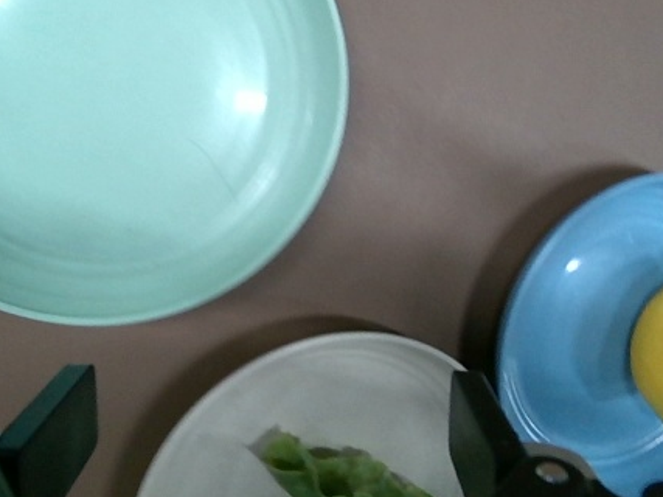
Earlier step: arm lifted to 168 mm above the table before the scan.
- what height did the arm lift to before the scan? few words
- 168 mm above the table
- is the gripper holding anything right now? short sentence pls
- No, there's nothing between the gripper's jaws.
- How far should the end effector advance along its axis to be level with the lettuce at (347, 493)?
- approx. 4.6 in
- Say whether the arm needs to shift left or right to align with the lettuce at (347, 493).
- right
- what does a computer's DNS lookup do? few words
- turns domain names into IP addresses
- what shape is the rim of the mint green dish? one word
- Round
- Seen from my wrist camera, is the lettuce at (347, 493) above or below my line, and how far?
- down 4.1 in
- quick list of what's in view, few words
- mint plate, white plate, lettuce, blue dish, yellow object, gripper jaws
